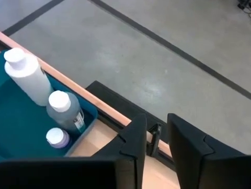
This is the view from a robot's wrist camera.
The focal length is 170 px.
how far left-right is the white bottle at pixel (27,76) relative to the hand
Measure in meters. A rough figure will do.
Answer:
left: 0.21 meters
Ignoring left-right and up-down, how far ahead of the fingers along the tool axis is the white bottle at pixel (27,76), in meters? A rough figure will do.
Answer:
0.18 meters
